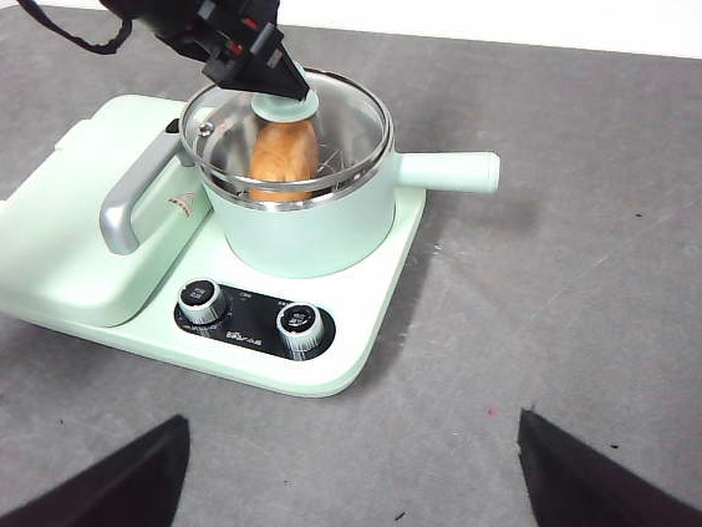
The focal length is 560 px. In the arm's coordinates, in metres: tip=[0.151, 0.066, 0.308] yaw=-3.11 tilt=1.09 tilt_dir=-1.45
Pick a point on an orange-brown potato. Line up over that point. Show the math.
Orange-brown potato: at (286, 146)
Where the gripper would land: below the image
Offset right in the image ≈ -0.073 m
Offset up in the image ≈ 0.307 m
Image right, in the arm's axes = (cos(yaw), sin(yaw)) = (cos(-3.11), sin(-3.11)) = (-1.000, -0.032)
Image up, in the arm's axes = (-sin(yaw), cos(yaw)) = (0.032, -1.000)
Move = offset right × image right + offset up × image up = -0.073 × (-1.000, -0.032) + 0.307 × (0.032, -1.000) = (0.083, -0.305) m
Target = tip + move = (0.151, 0.066) + (0.083, -0.305) = (0.234, -0.239) m
Length of the move = √(0.083² + (-0.305)²) = 0.316 m
Lined up before moving (within 0.02 m)? 0.316 ≥ 0.02, so no
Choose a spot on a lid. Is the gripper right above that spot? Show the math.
Lid: at (220, 123)
Where the gripper would land: below the image
Offset right in the image ≈ -0.128 m
Offset up in the image ≈ 0.339 m
Image right, in the arm's axes = (cos(yaw), sin(yaw)) = (cos(-3.11), sin(-3.11)) = (-1.000, -0.032)
Image up, in the arm's axes = (-sin(yaw), cos(yaw)) = (0.032, -1.000)
Move = offset right × image right + offset up × image up = -0.128 × (-1.000, -0.032) + 0.339 × (0.032, -1.000) = (0.139, -0.335) m
Target = tip + move = (0.151, 0.066) + (0.139, -0.335) = (0.290, -0.269) m
Length of the move = √(0.139² + (-0.335)²) = 0.363 m
Lined up (within 0.02 m)? 0.363 ≥ 0.02, so no
